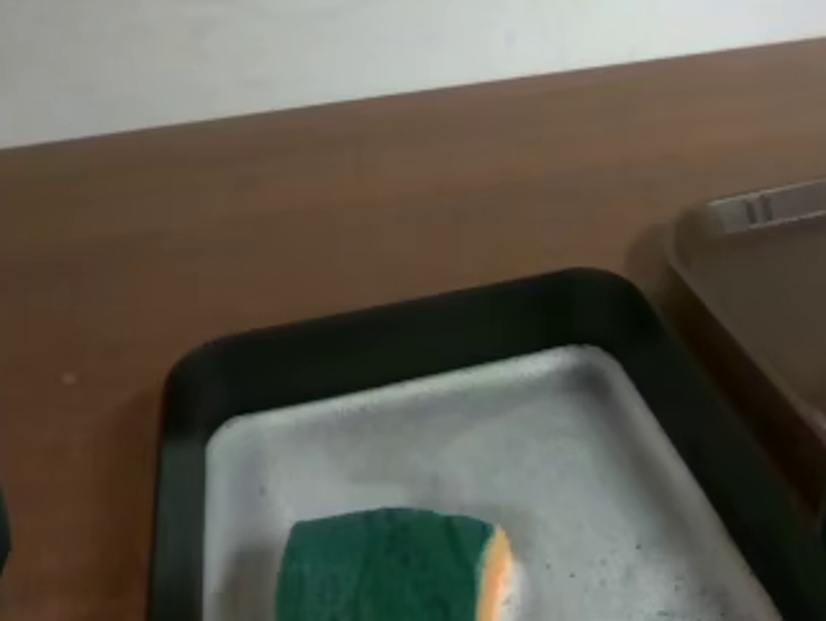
the sponge offset from gripper (L/R) (meters) = left: 0.007
forward gripper travel left to the sponge (meters) = 0.091
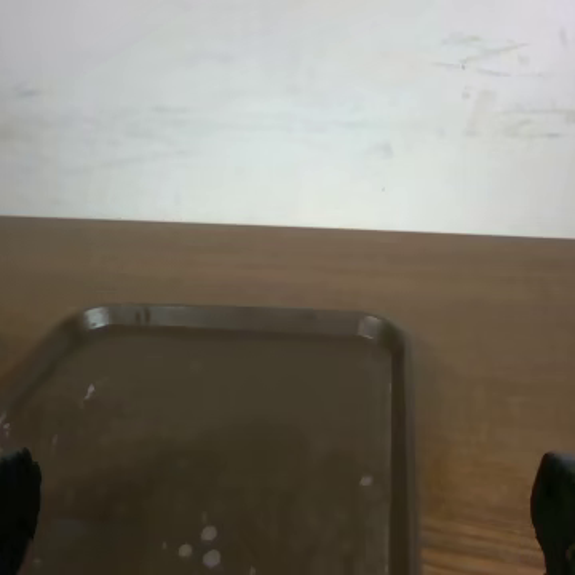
the wet tray at (208, 420) offset from gripper (L/R) (meters) = left: 0.053
forward gripper travel left to the wet tray at (208, 420) (meters) = 0.213
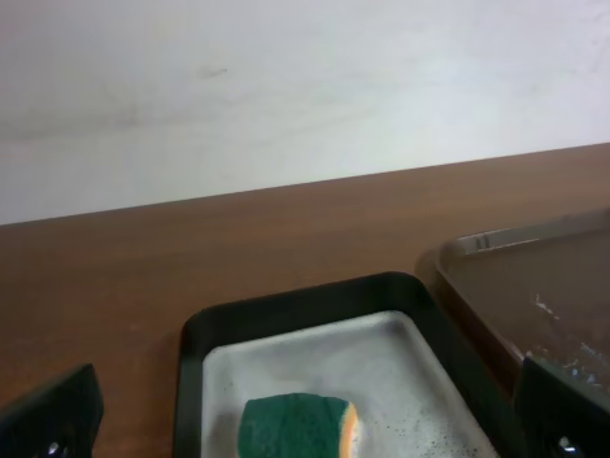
the sponge offset from gripper (L/R) (meters) = left: 0.007
forward gripper travel left to the sponge (meters) = 0.091
